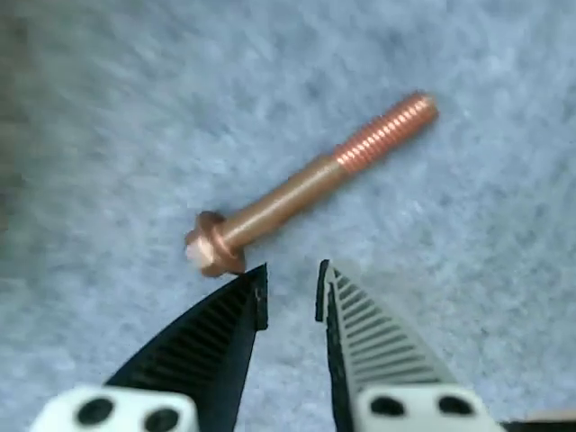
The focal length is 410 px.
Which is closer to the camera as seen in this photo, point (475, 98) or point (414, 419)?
point (414, 419)

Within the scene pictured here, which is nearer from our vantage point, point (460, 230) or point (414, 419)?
point (414, 419)

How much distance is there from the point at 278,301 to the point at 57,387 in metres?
0.09

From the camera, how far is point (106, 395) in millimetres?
73

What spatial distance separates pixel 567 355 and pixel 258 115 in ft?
0.47

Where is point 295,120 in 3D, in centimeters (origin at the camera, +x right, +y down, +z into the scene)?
(0.2, -2.4, 10.3)

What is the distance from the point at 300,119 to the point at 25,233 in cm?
8.4

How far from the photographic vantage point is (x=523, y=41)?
95mm

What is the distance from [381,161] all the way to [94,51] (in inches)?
2.93

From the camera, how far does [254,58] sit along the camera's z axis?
0.10 metres

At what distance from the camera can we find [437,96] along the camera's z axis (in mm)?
101

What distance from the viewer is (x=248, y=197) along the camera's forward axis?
113 mm

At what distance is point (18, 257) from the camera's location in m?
0.12

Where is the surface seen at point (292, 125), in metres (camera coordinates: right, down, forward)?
(0.001, -0.023, 0.103)

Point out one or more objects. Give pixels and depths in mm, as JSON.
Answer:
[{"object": "bolt", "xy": [297, 190], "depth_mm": 107}]

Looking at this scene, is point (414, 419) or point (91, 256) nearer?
point (414, 419)

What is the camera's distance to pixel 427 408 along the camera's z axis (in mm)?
73

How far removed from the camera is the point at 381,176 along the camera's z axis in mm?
112
